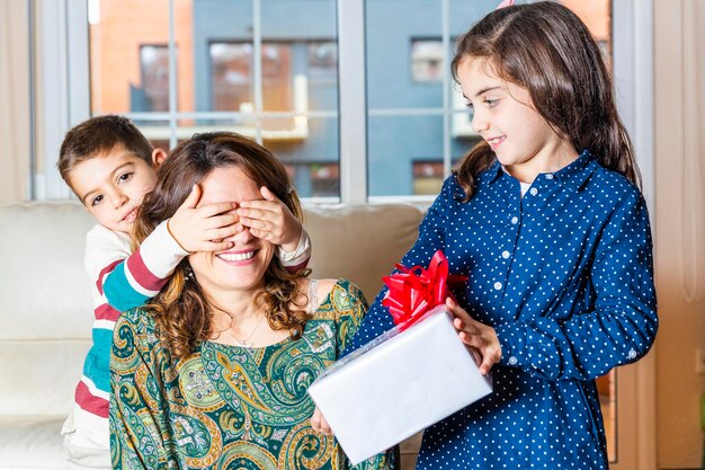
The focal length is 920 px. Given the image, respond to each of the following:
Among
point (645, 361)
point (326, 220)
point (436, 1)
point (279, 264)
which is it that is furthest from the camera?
point (436, 1)

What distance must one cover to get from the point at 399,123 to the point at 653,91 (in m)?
6.03

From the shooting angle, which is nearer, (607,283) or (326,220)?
(607,283)

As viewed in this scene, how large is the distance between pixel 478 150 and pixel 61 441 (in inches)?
52.2

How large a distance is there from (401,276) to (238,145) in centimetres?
40

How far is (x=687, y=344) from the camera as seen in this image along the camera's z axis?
11.1 feet

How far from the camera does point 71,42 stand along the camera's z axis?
3.40m

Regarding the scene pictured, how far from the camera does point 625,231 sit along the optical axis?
55.7 inches

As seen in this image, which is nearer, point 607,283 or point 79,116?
point 607,283

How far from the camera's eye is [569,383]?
1.47 metres

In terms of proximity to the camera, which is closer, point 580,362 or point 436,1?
point 580,362

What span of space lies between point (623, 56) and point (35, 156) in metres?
2.18

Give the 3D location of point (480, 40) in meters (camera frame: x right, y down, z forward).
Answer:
(0.21, -0.32, 1.50)

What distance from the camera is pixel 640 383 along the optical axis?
337 cm

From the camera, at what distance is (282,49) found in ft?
19.6

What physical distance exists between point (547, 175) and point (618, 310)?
0.25 meters

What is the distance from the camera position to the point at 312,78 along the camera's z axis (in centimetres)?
582

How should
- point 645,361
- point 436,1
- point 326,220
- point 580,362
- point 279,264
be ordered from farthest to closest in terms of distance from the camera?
point 436,1 > point 645,361 > point 326,220 > point 279,264 > point 580,362

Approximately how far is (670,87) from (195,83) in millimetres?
5922

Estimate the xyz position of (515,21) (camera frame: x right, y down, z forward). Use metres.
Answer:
(0.26, -0.34, 1.49)

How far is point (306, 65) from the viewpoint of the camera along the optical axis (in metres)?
5.57

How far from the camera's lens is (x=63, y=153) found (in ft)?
6.82

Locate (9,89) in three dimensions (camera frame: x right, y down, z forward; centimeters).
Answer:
(-120, -51, 323)
